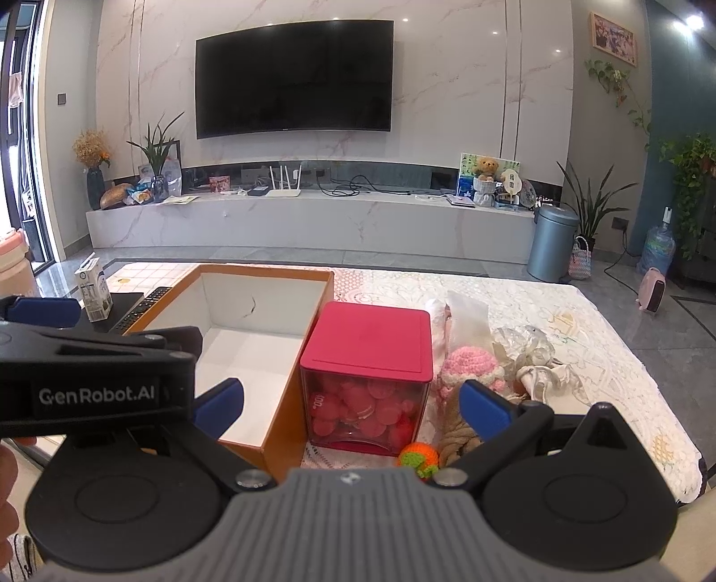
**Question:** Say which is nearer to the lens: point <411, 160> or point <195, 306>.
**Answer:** point <195, 306>

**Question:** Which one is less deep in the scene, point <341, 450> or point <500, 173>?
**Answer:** point <341, 450>

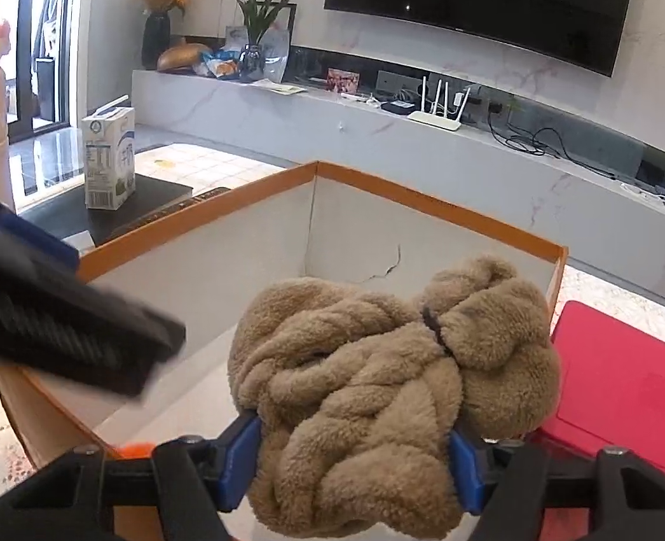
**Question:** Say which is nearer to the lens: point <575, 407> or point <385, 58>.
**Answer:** point <575, 407>

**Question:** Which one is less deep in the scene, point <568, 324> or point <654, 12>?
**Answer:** point <568, 324>

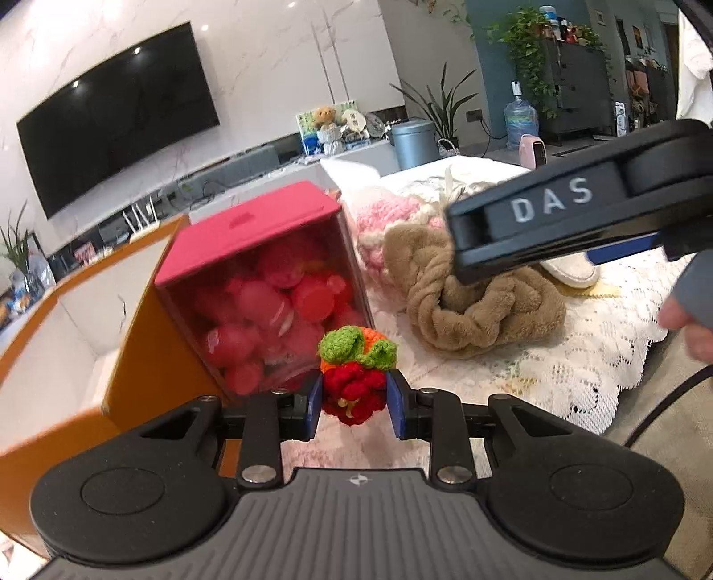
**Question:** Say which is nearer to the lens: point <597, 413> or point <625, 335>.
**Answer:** point <597, 413>

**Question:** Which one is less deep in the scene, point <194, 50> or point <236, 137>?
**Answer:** point <194, 50>

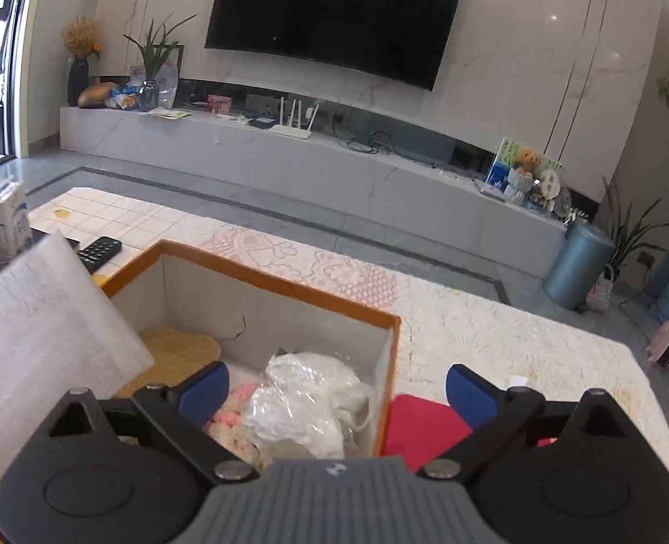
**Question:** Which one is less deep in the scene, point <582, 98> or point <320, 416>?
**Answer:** point <320, 416>

